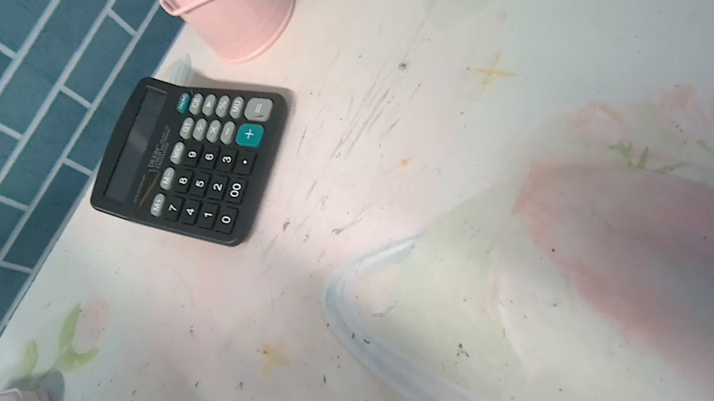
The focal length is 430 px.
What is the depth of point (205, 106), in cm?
35.4
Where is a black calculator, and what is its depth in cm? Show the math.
Position in the image: (187, 162)
Endpoints: (167, 229), (208, 88)
Size in the image = √((208 − 167)² + (229 − 88)²) = 147 px
Physical size ≈ 11.9 cm
Distance from the camera = focal length × physical size ÷ size in the image = 430 × 11.9 ÷ 147 = 34.8 cm
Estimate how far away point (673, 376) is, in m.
0.186
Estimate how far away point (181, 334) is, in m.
0.319
